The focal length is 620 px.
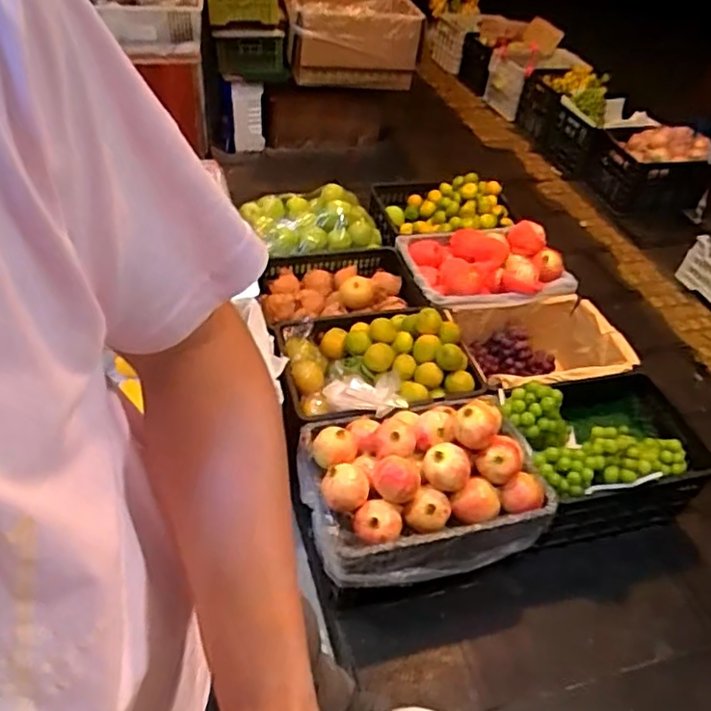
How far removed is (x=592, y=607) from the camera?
1.488 metres

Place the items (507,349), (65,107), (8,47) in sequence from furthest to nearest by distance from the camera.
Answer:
(507,349)
(65,107)
(8,47)

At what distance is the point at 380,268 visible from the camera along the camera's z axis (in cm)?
206.8

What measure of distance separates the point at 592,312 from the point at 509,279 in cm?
27.7

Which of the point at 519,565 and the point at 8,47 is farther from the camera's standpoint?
the point at 519,565

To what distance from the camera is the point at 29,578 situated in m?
0.265

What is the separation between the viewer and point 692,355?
2.338m

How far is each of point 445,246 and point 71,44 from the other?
194.5 centimetres

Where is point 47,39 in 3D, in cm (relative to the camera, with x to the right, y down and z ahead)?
(-11.3, -11.6, 22.7)

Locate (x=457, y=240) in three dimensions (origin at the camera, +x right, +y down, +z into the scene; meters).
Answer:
(0.344, -0.389, 2.095)

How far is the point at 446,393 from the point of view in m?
1.571

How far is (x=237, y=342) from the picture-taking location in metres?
0.381

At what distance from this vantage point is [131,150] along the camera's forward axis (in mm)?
282

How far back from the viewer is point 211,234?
0.333m

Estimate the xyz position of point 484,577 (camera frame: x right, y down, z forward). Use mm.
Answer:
(314, 542, 1510)

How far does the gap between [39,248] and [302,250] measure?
6.189ft

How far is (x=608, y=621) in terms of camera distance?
147.4cm

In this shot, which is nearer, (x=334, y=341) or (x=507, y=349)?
(x=334, y=341)

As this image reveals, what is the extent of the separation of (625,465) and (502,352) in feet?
2.003

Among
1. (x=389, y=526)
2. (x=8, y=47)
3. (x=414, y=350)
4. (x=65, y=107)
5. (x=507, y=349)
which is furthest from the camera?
(x=507, y=349)

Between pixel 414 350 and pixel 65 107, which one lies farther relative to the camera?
pixel 414 350

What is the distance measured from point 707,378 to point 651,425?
696 mm
